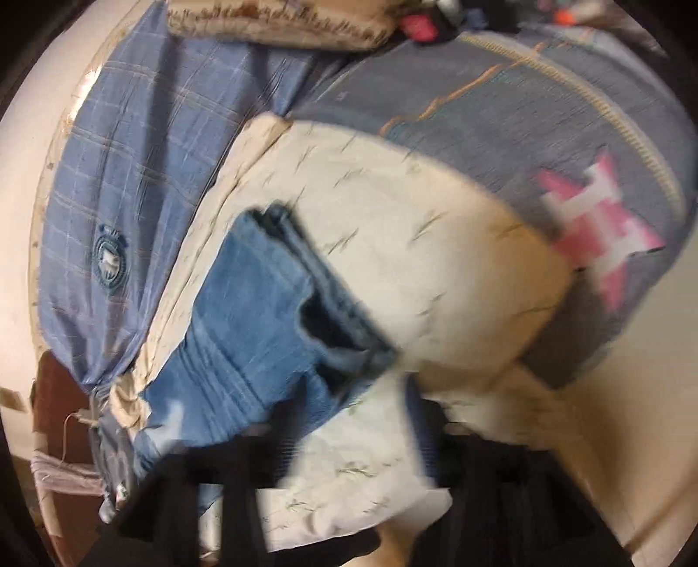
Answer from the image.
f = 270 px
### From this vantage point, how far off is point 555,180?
~9.9 centimetres

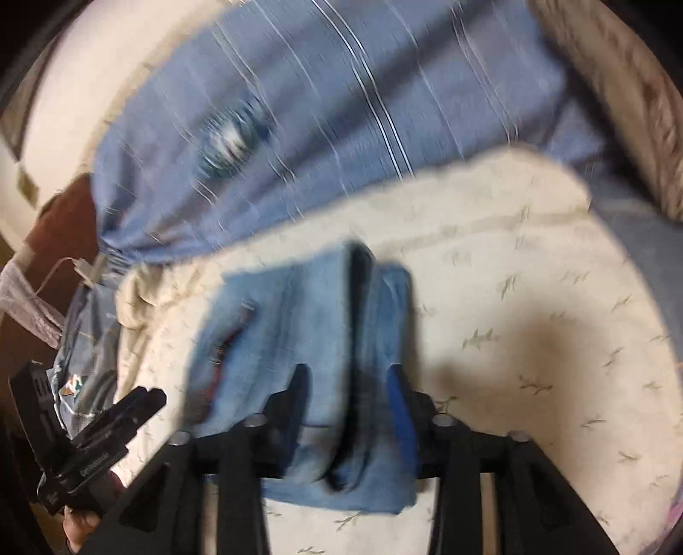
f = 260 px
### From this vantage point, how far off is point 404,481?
~11.6 centimetres

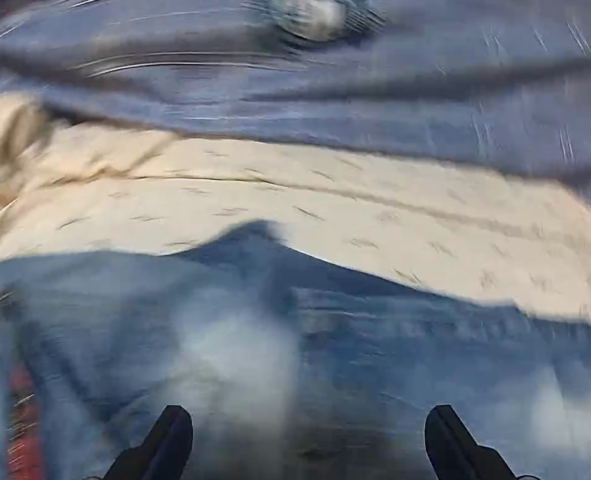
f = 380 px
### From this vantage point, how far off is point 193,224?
~31.6 centimetres

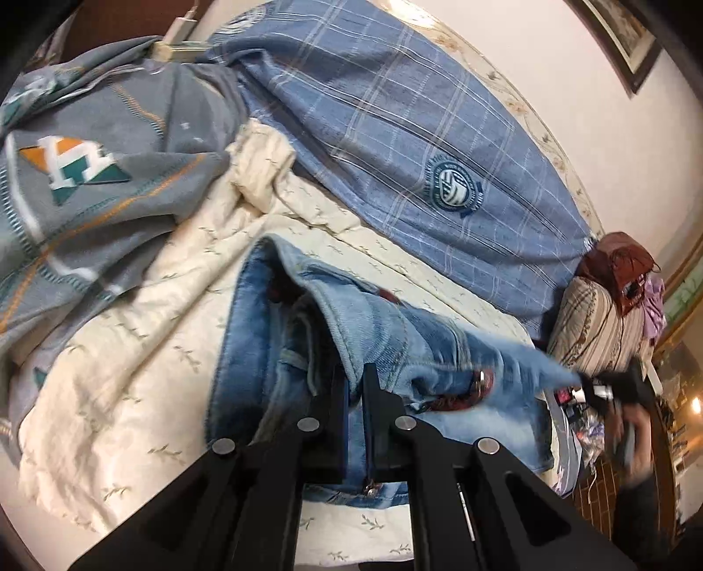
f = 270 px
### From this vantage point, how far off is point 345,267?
~36.7 centimetres

